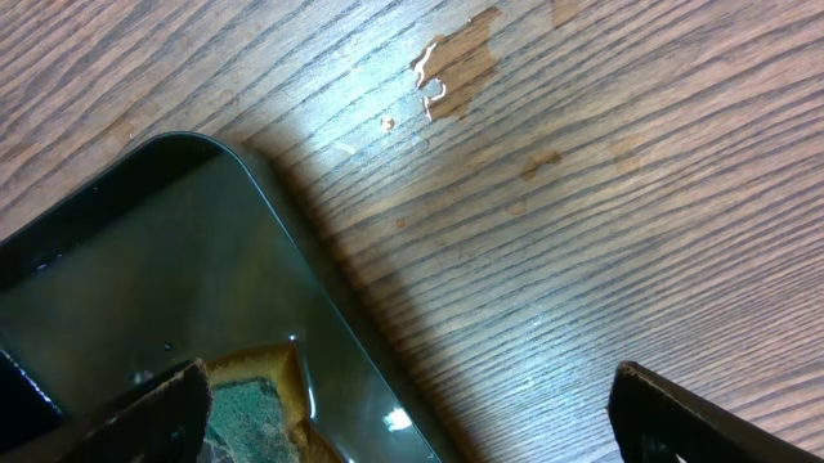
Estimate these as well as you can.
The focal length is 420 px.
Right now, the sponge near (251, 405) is 120mm from the gripper tips.
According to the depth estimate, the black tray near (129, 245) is 191mm from the camera.
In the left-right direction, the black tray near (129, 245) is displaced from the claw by 129mm left.
